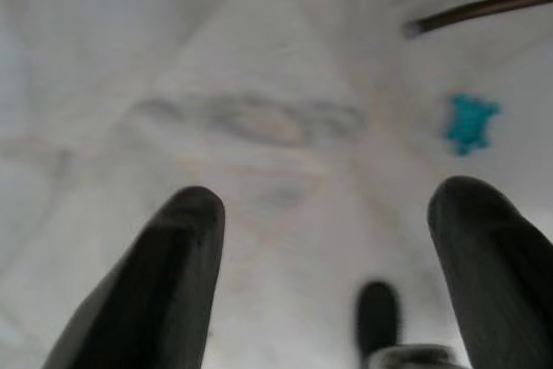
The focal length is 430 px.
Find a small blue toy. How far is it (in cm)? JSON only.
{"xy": [470, 123], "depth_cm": 64.8}
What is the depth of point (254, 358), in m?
0.679
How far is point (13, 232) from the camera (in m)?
0.786
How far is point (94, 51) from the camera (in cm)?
80.6
